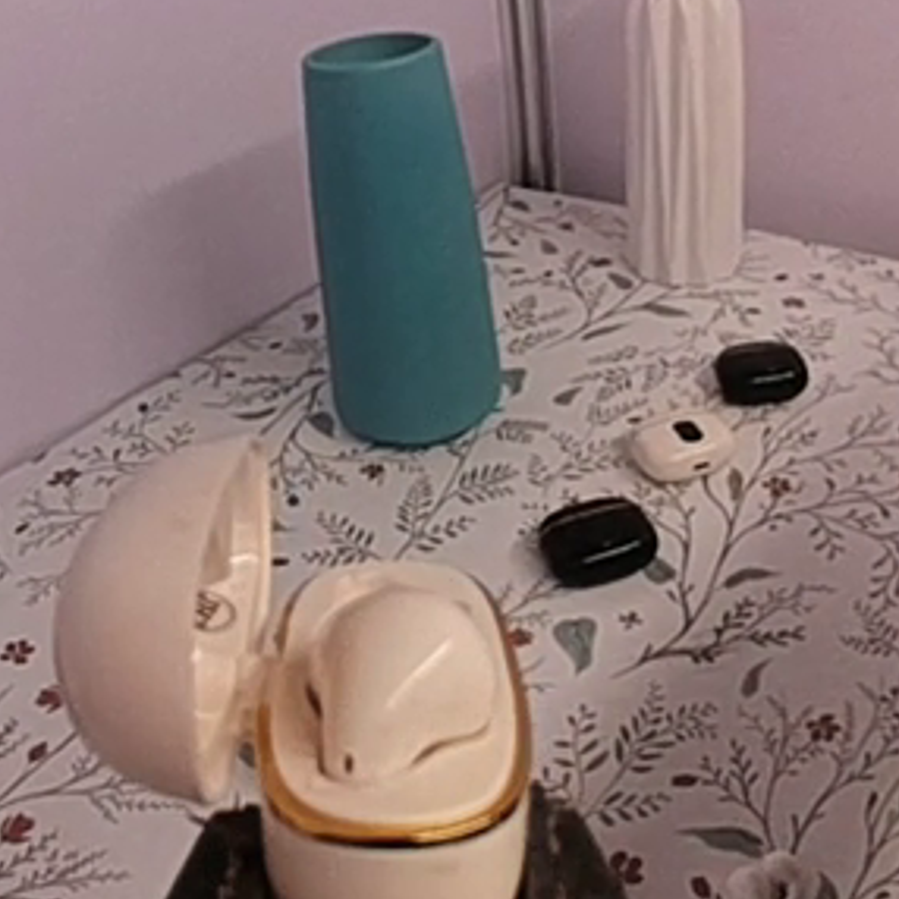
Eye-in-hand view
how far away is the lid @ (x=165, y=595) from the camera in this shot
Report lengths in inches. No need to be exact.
Approximately 3 in
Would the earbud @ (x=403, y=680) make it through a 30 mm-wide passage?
Yes
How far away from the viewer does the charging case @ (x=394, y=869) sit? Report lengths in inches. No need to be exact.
Approximately 3 in
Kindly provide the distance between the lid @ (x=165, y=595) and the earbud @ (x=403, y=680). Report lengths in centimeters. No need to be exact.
Approximately 2 cm
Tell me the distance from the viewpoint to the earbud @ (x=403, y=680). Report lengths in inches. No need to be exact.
Approximately 3 in
